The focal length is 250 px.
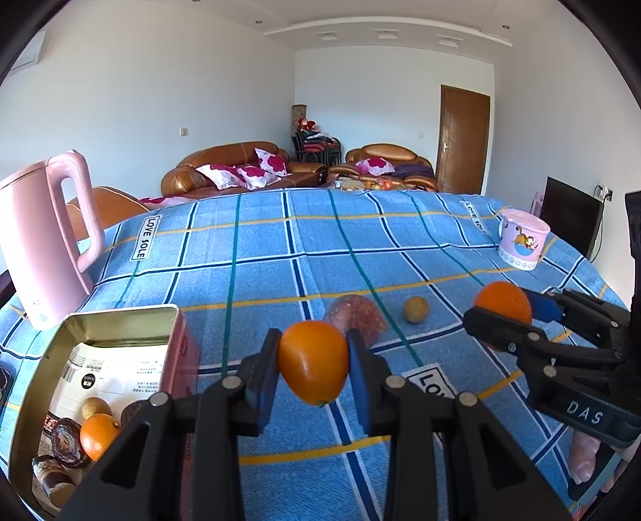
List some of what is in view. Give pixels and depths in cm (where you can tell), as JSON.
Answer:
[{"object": "open tin", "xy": [119, 320], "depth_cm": 16.9}, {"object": "pink kettle", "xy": [48, 241]}, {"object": "blue checked cloth", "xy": [260, 256], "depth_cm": 31.4}]

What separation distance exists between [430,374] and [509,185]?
13.219 ft

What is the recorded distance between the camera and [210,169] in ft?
6.68

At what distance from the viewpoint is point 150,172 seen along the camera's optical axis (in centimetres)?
189.2

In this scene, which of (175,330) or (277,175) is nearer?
(175,330)

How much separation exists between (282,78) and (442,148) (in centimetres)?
298.7

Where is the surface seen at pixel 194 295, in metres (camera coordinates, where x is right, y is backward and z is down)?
(-0.135, -0.256, 0.024)

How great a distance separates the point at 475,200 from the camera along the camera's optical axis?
460 millimetres

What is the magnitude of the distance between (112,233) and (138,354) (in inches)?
11.57

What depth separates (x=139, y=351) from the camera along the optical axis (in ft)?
0.59

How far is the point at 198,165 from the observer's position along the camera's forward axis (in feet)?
6.96

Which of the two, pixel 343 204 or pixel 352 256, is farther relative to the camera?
pixel 343 204

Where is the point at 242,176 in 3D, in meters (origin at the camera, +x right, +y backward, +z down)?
(-0.722, -2.281, -0.997)

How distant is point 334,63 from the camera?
10.328 feet

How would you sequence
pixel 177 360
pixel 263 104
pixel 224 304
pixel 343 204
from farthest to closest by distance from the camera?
pixel 263 104 > pixel 343 204 > pixel 224 304 > pixel 177 360

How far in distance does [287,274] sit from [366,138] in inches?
166.18

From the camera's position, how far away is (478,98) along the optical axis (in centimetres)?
257.0

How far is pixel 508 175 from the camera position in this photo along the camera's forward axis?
103.42 inches
